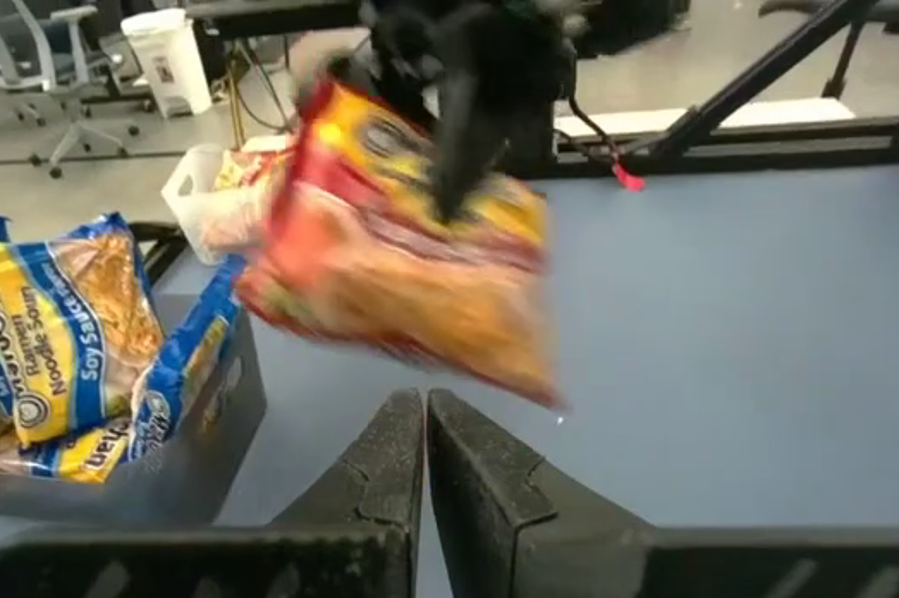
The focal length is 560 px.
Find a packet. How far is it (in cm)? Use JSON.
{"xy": [61, 332], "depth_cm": 34.1}
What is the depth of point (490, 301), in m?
0.201
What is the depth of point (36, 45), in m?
3.155
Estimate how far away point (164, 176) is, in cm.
315.8
